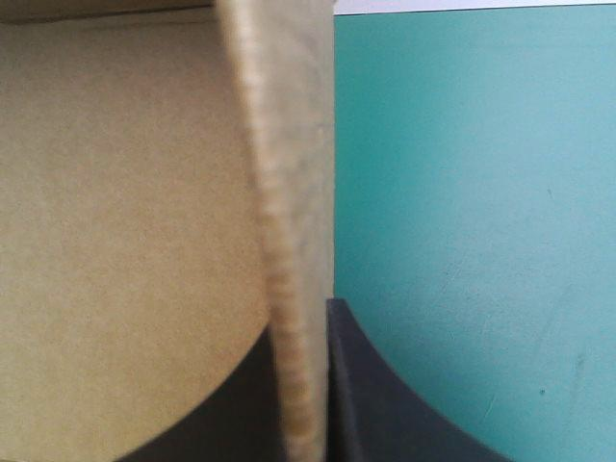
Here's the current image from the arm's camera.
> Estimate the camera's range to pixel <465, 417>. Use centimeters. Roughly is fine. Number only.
38
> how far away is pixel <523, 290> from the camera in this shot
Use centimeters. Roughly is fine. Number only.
40
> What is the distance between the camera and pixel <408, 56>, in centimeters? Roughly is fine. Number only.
55
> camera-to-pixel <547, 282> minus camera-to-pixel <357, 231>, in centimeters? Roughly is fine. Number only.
-8
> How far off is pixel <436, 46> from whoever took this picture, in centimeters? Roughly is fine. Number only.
54
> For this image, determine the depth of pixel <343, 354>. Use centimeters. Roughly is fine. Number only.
9
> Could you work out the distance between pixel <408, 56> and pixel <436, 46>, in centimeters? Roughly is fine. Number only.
3
